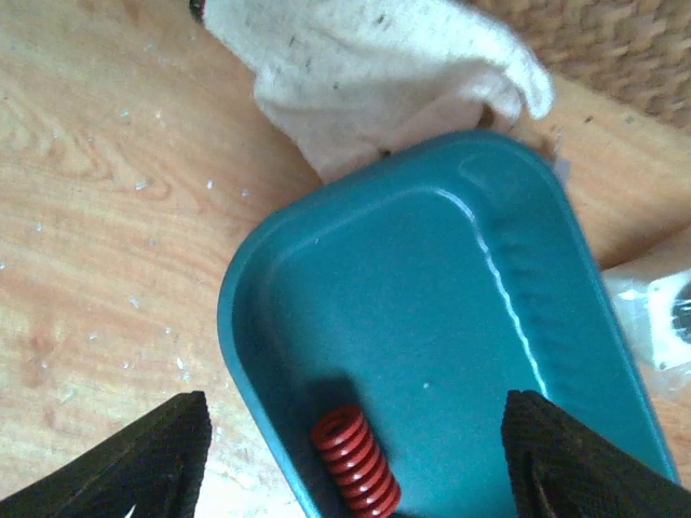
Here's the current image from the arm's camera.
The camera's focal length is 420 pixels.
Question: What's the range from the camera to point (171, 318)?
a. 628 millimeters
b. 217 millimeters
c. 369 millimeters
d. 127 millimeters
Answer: b

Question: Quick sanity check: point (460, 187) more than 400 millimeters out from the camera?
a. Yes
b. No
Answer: b

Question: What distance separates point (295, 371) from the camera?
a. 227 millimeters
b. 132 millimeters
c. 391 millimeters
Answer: a

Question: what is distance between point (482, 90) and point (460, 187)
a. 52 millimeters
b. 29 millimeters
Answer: a

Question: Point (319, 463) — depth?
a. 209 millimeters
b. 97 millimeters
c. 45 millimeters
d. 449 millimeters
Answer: a

